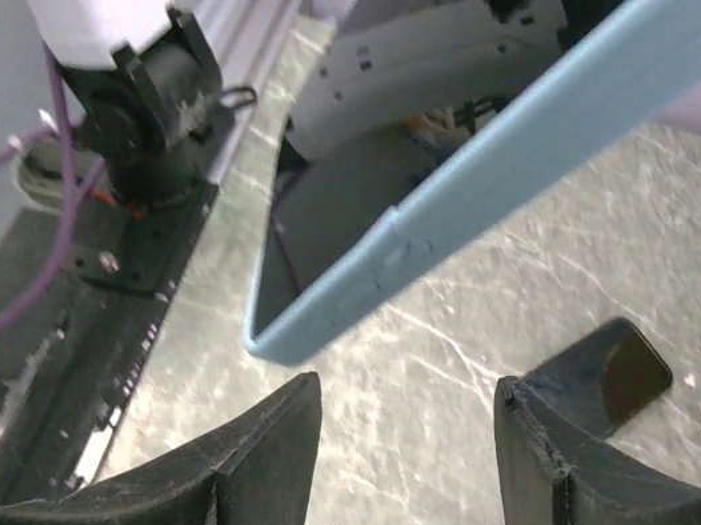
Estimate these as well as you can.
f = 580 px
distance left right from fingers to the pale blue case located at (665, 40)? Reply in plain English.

From here, 27 millimeters to the right.

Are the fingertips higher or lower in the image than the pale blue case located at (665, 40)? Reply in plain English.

The fingertips are lower in the image.

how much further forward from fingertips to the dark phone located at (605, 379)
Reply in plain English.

187 millimeters from the fingertips.

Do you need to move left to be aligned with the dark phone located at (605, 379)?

No.

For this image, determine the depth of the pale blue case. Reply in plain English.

51 millimeters from the camera.

